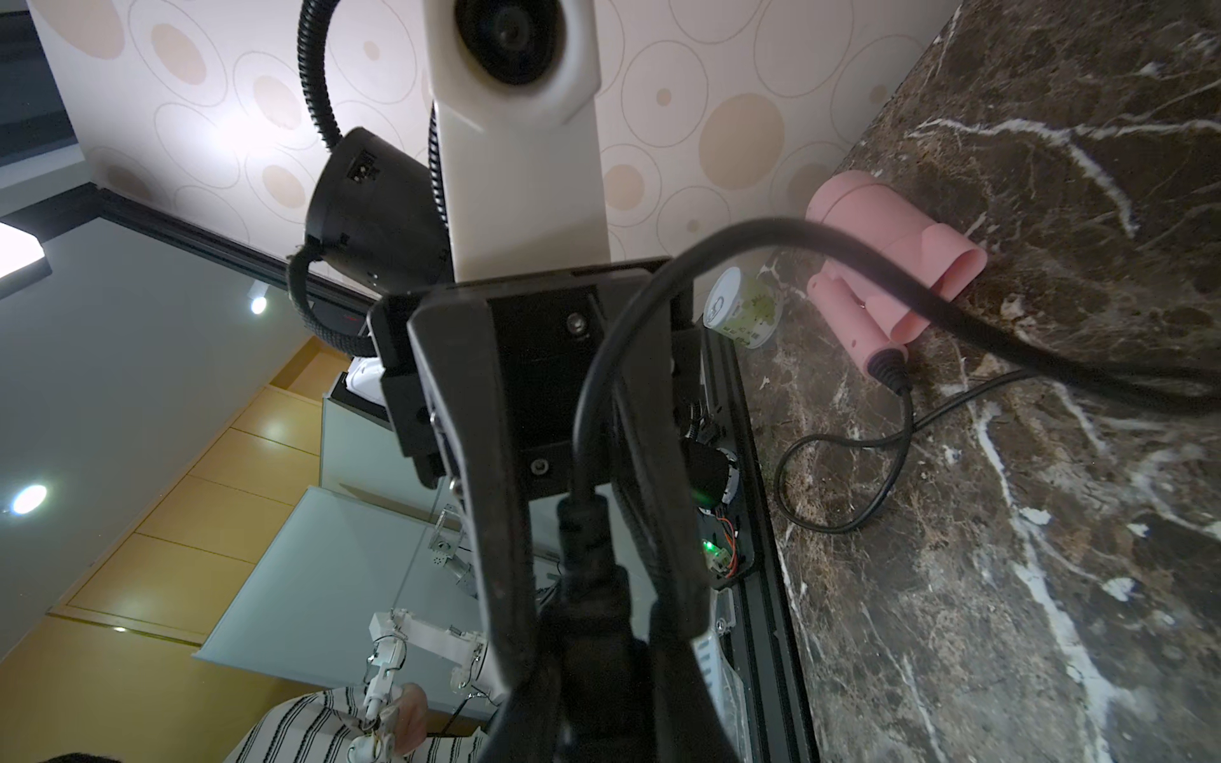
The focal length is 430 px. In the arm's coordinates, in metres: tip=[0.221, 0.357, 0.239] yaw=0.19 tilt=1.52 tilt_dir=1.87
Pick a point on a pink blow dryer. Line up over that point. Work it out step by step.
Pink blow dryer: at (871, 322)
Where the gripper would land: below the picture
Offset right in the picture ≈ 0.042 m
Offset up in the picture ≈ 0.243 m
Picture right, in the arm's axes = (cos(yaw), sin(yaw)) = (cos(0.19), sin(0.19)) = (0.982, 0.189)
Picture up, in the arm's axes = (-sin(yaw), cos(yaw)) = (-0.189, 0.982)
Move = offset right * picture right + offset up * picture up = 0.042 * (0.982, 0.189) + 0.243 * (-0.189, 0.982) = (-0.005, 0.247) m
Target = tip + move = (0.221, 0.357) + (-0.005, 0.247) = (0.216, 0.604) m
Length of the move = sqrt((-0.005)^2 + 0.247^2) = 0.247 m
Lined up before the move (within 0.02 m)? 0.247 >= 0.02, so no
